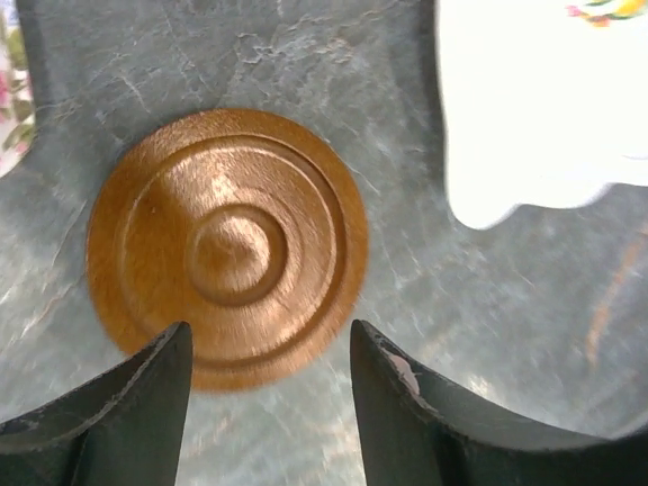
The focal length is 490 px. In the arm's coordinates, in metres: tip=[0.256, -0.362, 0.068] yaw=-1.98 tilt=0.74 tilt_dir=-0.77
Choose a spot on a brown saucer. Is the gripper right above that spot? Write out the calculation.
Brown saucer: pixel (230, 224)
Where the gripper would land: (235, 297)
Offset right in the image ~ -0.002 m
Offset up in the image ~ 0.029 m
Image right, in the arm's axes = (cos(yaw), sin(yaw)) = (cos(-1.98), sin(-1.98)) = (-0.398, -0.917)
Image up, in the arm's axes = (-sin(yaw), cos(yaw)) = (0.917, -0.398)
Move = offset right * image right + offset up * image up = -0.002 * (-0.398, -0.917) + 0.029 * (0.917, -0.398) = (0.027, -0.010) m
Target = tip + move = (0.256, -0.362) + (0.027, -0.010) = (0.283, -0.372) m
Distance to move = sqrt(0.027**2 + (-0.010)**2) = 0.029 m
Lined up (within 0.02 m)? 0.029 >= 0.02, so no
